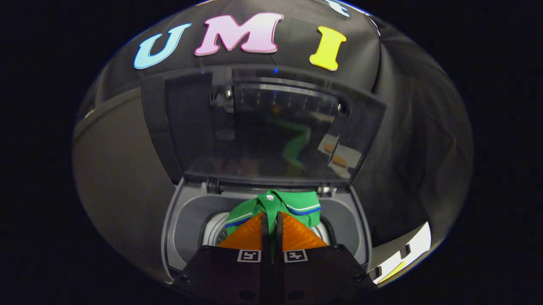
**What's the range from the camera to the washing machine lid at (280, 127)?
a) 96 mm
b) 210 mm**
b)

**what's the real distance the spot at pixel (337, 201) to the top-loading washing machine at (178, 220)
a) 331 mm
b) 119 mm
c) 198 mm
d) 553 mm**
a)

**Q: distance between the spot at pixel (175, 224) and the washing machine lid at (280, 127)?
a) 277 mm
b) 156 mm
c) 88 mm
d) 50 mm**
a)

**Would you say the top-loading washing machine at (178, 220) or the spot at pixel (331, 172) is farther from the camera?
a) the spot at pixel (331, 172)
b) the top-loading washing machine at (178, 220)**
a)

**Please compare the spot at pixel (312, 116) and the spot at pixel (337, 201) and say which is nearer to the camera.
a) the spot at pixel (312, 116)
b) the spot at pixel (337, 201)**
a)

